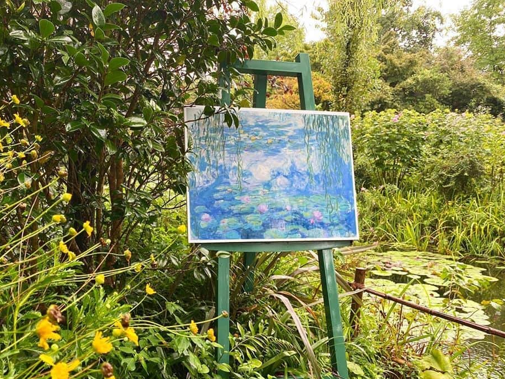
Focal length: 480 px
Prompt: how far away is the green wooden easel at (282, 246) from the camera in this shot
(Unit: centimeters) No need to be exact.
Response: 224

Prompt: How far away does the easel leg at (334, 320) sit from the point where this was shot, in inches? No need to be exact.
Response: 88

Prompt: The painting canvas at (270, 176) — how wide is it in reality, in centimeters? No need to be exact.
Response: 77

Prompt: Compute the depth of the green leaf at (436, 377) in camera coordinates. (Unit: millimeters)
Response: 2218

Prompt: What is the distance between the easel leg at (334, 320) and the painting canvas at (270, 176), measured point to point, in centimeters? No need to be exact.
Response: 73

